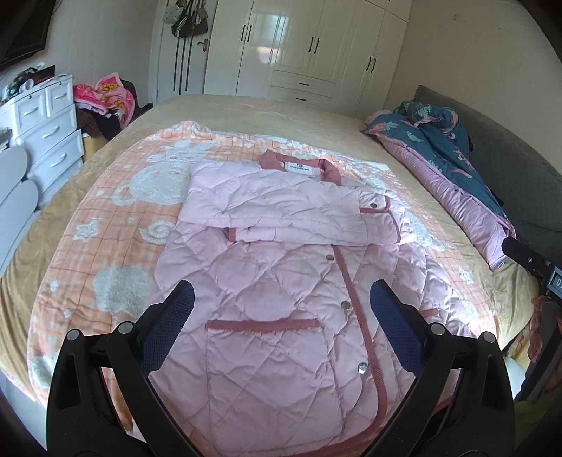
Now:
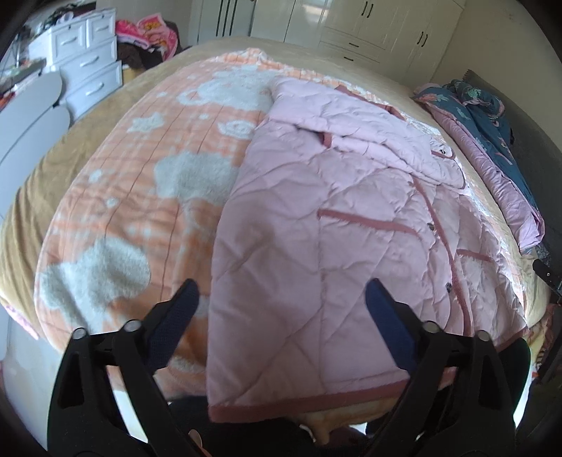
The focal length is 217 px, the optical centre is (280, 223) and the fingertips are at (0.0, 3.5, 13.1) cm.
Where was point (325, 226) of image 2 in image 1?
[211, 337]
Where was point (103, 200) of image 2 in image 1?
[61, 311]
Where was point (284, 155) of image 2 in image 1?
[184, 267]
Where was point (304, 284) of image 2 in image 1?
[192, 387]
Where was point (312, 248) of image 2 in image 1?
[200, 356]
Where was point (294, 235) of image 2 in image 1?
[184, 348]
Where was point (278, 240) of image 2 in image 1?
[172, 353]
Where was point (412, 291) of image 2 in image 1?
[299, 386]
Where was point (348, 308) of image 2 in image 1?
[228, 403]
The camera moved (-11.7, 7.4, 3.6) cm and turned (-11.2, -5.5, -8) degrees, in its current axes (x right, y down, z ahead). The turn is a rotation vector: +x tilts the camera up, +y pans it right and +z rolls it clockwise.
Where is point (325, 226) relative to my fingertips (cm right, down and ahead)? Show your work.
Same point in image 1: (211, 337)
Lens distortion: too large to triangulate
Depth ≈ 21.1 cm
Right of the camera = (x − centre x) × depth / focal length = (325 − 280) × 21.1 / 217 = 4.4 cm
Down from the camera = (y − centre y) × depth / focal length = (226 − 223) × 21.1 / 217 = 0.3 cm
From the fingertips = (right, down, depth) − fingertips = (4.4, 0.3, 21.1) − (0.0, 3.5, 13.1) = (4.4, -3.2, 8.0) cm
Between the fingers? no
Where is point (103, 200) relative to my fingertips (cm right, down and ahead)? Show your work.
Same point in image 1: (61, 311)
Lens distortion: too large to triangulate
Depth ≈ 18.6 cm
Right of the camera ≈ -20.5 cm
Down from the camera ≈ -2.7 cm
From the fingertips = (right, down, depth) − fingertips = (-20.5, -2.7, 18.6) − (0.0, 3.5, 13.1) = (-20.5, -6.2, 5.5) cm
Between the fingers? no
